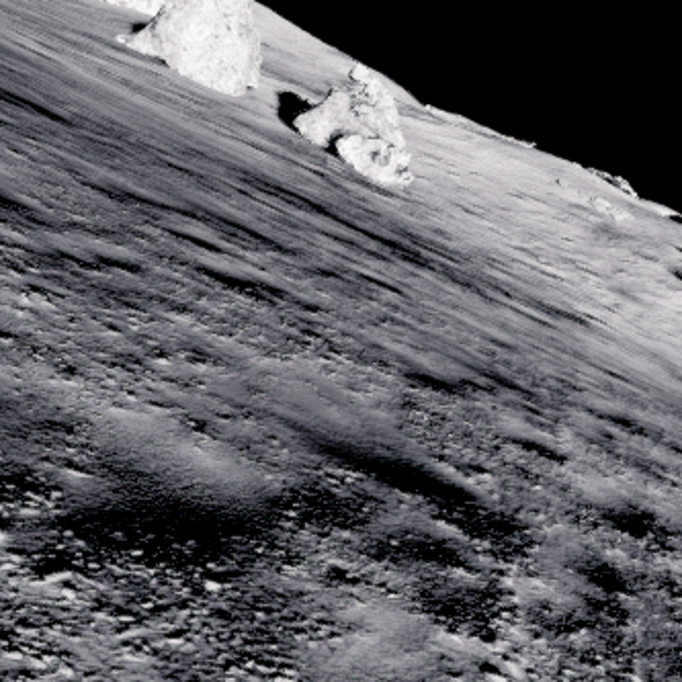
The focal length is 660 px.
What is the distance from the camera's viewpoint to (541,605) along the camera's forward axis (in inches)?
130

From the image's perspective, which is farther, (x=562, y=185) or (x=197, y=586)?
(x=562, y=185)

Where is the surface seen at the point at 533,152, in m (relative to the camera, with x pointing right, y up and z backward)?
(15.85, 15.37, -53.10)

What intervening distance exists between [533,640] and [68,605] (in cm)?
204

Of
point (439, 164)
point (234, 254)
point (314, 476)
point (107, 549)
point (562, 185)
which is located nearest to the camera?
point (107, 549)

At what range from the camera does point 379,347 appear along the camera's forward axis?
6.68 m

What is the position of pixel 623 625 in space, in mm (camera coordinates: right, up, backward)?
(1549, -1552, -3498)

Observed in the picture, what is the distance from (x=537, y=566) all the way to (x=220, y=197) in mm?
8338

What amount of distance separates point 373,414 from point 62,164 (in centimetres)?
498

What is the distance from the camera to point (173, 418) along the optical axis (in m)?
3.34

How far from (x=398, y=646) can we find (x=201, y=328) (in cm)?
285

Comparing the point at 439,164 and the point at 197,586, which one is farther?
the point at 439,164

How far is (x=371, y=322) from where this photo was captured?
751 cm

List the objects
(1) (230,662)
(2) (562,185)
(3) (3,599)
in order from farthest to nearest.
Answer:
(2) (562,185) > (1) (230,662) > (3) (3,599)

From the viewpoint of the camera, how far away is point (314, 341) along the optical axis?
582cm

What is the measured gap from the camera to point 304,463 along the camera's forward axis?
3.54 meters

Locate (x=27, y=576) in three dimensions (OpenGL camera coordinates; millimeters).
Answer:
(-946, -716, -2020)

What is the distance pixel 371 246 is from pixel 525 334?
363cm

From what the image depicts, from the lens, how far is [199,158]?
13.5 metres

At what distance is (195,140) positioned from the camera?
1574 cm

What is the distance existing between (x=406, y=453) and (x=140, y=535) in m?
2.27

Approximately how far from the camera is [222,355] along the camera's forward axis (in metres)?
4.46

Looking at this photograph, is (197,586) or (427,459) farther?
(427,459)
